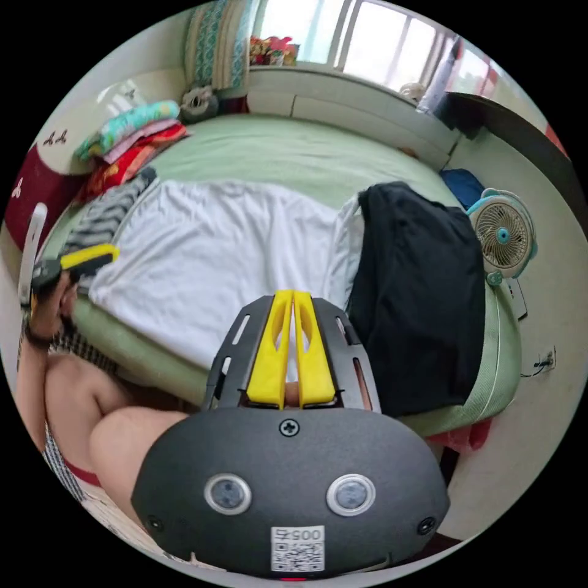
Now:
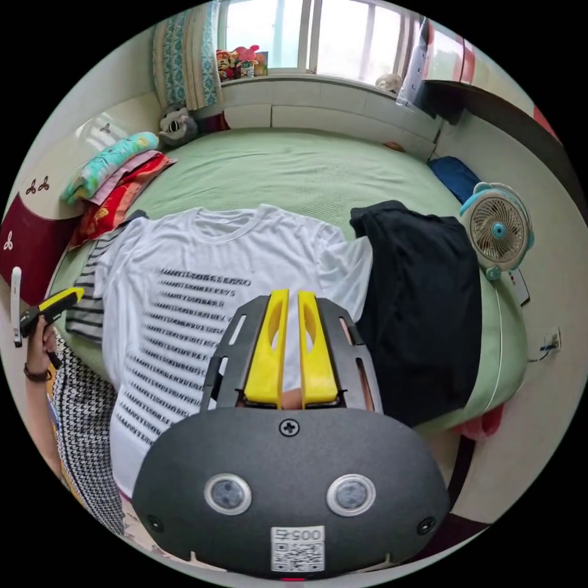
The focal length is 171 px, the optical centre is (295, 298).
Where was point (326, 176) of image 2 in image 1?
[338, 163]
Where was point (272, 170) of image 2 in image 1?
[286, 150]
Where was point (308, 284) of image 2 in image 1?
[307, 248]
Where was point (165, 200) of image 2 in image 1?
[177, 164]
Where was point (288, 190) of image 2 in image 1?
[299, 168]
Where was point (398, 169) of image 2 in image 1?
[409, 171]
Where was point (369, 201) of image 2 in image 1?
hidden
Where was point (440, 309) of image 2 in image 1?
[442, 280]
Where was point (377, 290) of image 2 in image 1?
[379, 248]
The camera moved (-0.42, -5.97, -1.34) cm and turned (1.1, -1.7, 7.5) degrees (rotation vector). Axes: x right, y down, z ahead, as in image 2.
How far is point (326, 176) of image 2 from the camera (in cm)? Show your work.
Same point in image 1: (338, 163)
Lens distortion: too large to triangulate
Depth by eye: about 50.0 cm
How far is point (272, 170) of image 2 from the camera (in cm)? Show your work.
Same point in image 1: (286, 150)
Lens distortion: too large to triangulate
Depth by eye: about 50.7 cm
